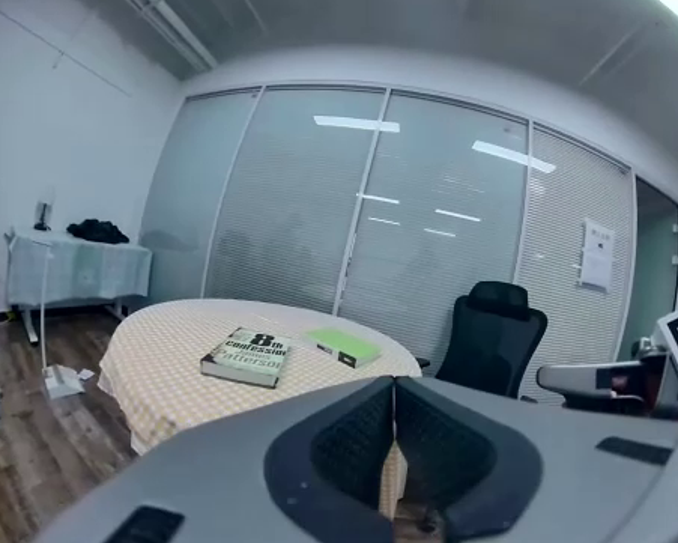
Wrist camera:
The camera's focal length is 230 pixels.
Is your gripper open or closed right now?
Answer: The two fingers look closed, with their tips meeting.
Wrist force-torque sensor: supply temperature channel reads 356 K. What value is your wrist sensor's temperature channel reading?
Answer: It is reading 356 K.
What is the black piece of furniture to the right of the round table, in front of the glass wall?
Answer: It is a black office chair with a headrest.
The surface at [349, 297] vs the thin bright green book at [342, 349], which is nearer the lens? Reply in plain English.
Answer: Comparing the surface at [349, 297] with the thin bright green book at [342, 349], the nearer to the camera is the thin bright green book at [342, 349].
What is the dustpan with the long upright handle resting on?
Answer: The wooden floor.
